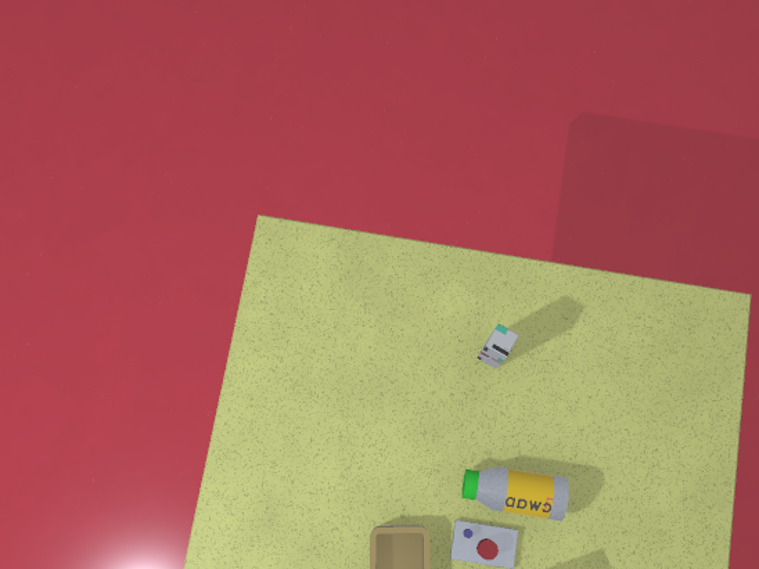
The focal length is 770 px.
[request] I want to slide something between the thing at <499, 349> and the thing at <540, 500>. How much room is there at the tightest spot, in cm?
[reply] 10.6
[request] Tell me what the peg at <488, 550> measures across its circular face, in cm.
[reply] 2.0
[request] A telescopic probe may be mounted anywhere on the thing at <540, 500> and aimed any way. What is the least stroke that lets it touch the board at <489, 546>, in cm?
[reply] 1.9
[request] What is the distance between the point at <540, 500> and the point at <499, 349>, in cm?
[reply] 15.8
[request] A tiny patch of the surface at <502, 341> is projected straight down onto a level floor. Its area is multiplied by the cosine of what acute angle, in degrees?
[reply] 0
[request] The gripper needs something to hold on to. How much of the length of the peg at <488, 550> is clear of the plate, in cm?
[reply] 1.9
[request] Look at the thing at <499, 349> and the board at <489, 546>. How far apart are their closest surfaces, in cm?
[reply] 16.6
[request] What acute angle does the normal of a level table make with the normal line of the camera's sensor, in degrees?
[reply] 14
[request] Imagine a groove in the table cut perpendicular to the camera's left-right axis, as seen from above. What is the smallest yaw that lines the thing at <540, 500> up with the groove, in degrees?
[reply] 77
